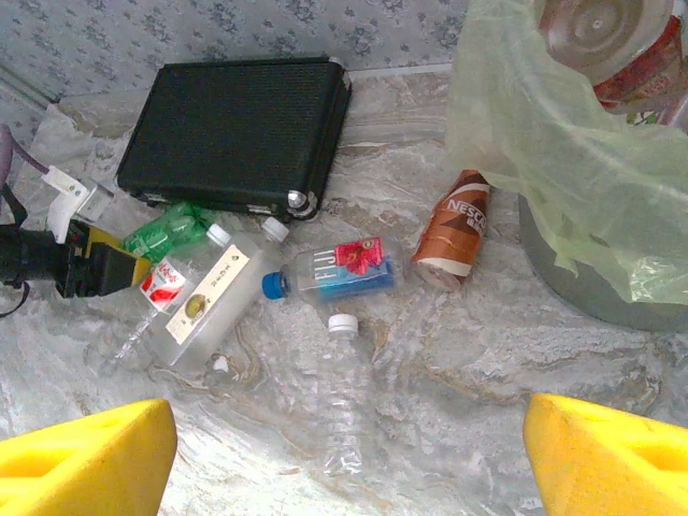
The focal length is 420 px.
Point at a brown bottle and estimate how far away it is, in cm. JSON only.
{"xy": [452, 230], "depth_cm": 40.7}
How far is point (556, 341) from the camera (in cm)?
40.2
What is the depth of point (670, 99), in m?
0.22
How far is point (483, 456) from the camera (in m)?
0.39
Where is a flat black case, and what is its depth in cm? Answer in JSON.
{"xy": [238, 129], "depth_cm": 53.0}
